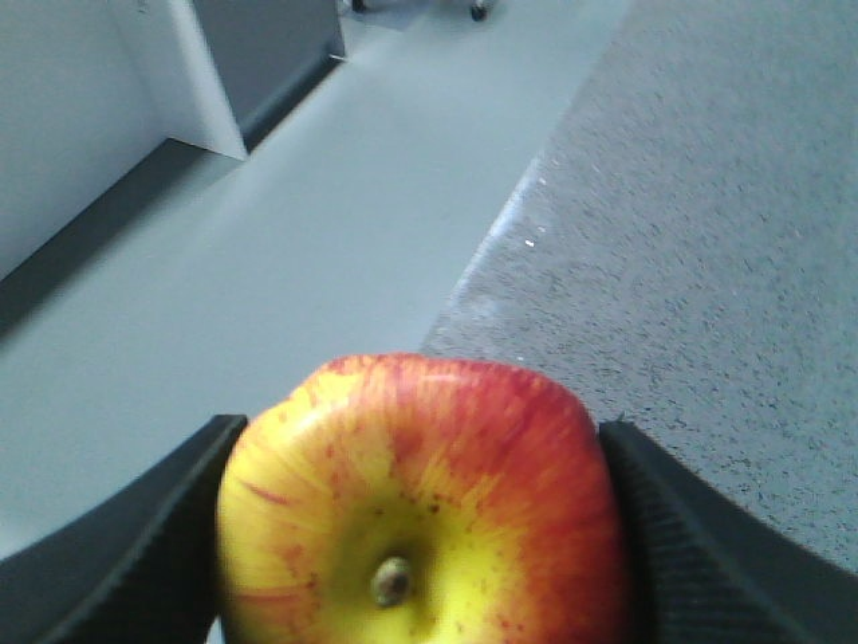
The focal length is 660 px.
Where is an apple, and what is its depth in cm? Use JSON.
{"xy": [416, 499], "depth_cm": 9.5}
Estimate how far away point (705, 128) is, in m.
0.685
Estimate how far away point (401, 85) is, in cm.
225.6
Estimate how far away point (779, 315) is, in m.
0.525
